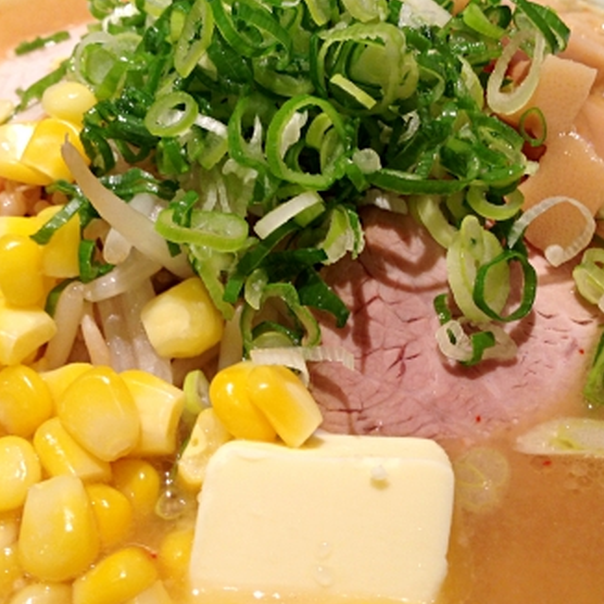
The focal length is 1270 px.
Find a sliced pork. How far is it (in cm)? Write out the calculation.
Pixel: (415, 354)
Edges: (323, 328), (582, 369)
Size in pixels = √((582 − 323)² + (369 − 328)²) = 262 px
Physical size ≈ 3.4 cm
Distance = focal length × physical size / size in pixels = 1270 × 3.4 / 262 = 16.5 cm
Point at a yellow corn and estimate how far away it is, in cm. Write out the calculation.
Pixel: (58, 530)
Edges: (54, 580), (60, 477)
Size in pixels = √((60 − 54)² + (580 − 477)²) = 103 px
Physical size ≈ 1.2 cm
Distance = focal length × physical size / size in pixels = 1270 × 1.2 / 103 = 14.8 cm
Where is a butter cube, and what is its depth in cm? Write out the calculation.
Pixel: (325, 521)
Edges: (195, 530), (451, 512)
Size in pixels = √((451 − 195)² + (530 − 512)²) = 257 px
Physical size ≈ 3.0 cm
Distance = focal length × physical size / size in pixels = 1270 × 3.0 / 257 = 14.8 cm
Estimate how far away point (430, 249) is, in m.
0.167
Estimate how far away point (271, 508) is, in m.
0.147
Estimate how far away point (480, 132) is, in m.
0.163
